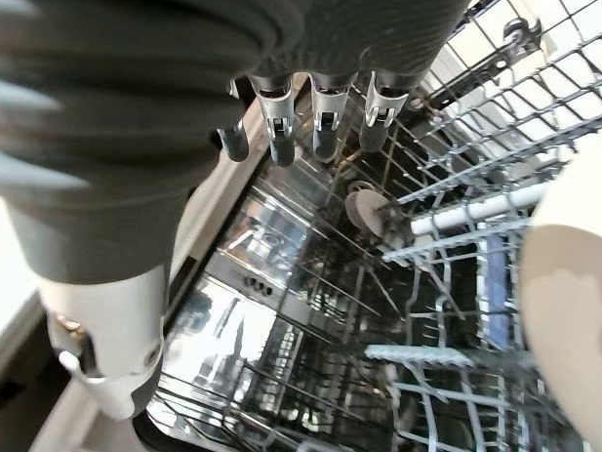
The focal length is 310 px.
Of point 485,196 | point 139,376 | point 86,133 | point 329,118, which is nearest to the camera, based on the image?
point 86,133

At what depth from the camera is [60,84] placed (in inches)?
1.58

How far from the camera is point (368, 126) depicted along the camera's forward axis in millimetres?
171

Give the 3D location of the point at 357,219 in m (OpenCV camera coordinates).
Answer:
(0.063, -0.007, 0.348)

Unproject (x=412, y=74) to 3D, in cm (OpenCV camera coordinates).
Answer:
(3.3, -4.5, 9.6)

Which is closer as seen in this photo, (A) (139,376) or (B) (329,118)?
(A) (139,376)

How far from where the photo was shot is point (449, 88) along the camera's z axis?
45.8 centimetres

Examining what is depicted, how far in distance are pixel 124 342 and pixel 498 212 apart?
31.0cm

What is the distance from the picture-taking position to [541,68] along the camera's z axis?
342 millimetres

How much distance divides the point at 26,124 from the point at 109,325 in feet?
0.133

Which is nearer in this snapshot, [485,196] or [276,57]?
[276,57]

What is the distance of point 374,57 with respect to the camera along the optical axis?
0.269ft

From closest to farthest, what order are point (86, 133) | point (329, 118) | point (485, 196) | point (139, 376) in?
point (86, 133)
point (139, 376)
point (329, 118)
point (485, 196)

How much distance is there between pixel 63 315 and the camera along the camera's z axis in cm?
5.8

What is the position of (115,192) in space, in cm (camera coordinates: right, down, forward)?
(-2.9, -0.5, 4.8)

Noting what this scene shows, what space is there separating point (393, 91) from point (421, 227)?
0.760ft

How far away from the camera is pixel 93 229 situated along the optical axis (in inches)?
1.96

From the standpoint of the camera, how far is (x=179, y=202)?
0.195 feet

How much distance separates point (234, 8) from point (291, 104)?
124 millimetres

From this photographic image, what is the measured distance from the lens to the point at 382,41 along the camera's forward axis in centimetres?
7.6

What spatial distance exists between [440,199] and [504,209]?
6.3 cm

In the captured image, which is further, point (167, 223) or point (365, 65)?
point (365, 65)
